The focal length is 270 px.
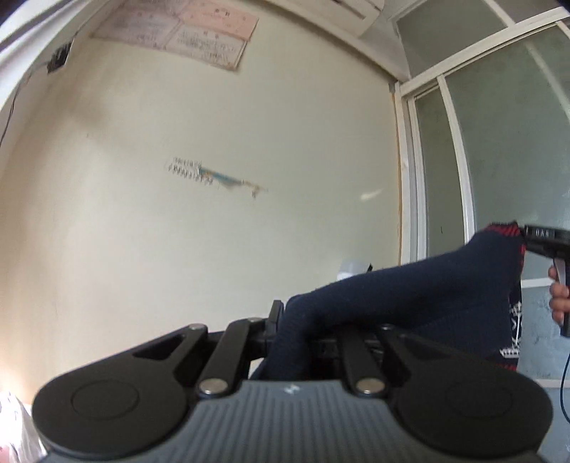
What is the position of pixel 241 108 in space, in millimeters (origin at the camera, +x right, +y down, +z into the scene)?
(-150, -410, 710)

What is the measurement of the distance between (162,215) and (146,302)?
0.673ft

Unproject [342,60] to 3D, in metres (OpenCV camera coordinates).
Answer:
(0.235, -0.859, 1.000)

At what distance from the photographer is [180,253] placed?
1.901ft

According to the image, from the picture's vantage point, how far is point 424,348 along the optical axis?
7.7 cm

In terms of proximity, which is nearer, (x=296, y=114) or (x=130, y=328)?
(x=130, y=328)

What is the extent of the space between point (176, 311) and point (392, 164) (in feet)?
3.246

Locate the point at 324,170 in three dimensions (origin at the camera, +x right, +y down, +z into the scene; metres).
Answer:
(0.105, -0.244, 0.840)

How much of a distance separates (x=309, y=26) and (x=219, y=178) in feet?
3.090

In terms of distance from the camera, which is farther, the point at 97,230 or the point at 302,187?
the point at 302,187

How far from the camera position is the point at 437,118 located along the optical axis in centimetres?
94.8

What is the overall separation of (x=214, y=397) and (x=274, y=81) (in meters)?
0.946

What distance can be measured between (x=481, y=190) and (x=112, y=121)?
1139 millimetres

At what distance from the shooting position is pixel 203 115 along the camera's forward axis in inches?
25.36

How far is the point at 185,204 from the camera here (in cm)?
59.9

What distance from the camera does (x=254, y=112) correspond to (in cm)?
73.1

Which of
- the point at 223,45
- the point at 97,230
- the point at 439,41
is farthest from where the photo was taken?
the point at 439,41

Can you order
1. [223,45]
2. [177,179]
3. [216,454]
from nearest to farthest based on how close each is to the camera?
[216,454] < [177,179] < [223,45]

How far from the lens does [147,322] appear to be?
1.700ft

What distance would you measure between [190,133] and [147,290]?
0.412 metres

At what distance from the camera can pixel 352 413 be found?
0.050 m

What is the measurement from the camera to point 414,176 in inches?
40.66
